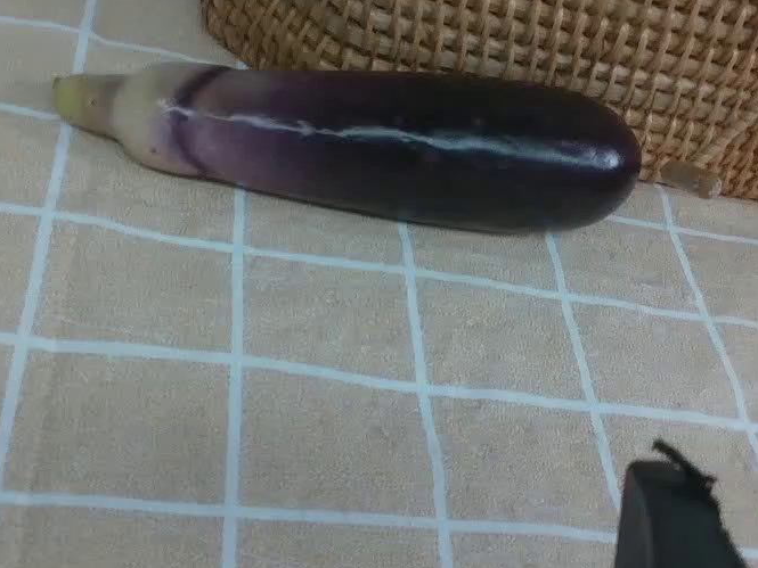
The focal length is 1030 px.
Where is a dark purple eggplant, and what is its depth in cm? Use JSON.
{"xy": [463, 151], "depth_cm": 28.9}
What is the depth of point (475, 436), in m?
0.271
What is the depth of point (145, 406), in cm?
24.5
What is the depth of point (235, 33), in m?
0.336
